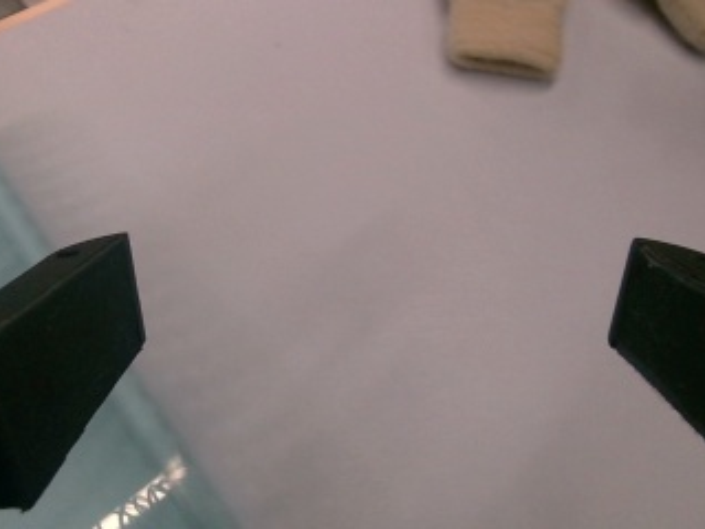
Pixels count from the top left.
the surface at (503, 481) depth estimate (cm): 20
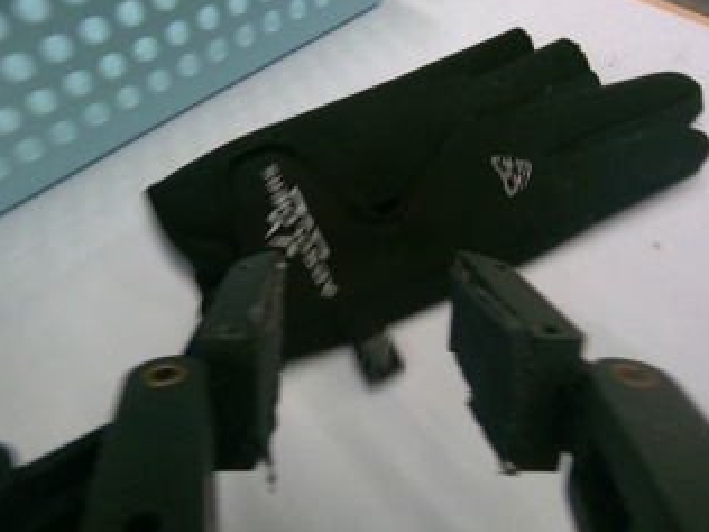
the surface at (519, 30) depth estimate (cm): 23
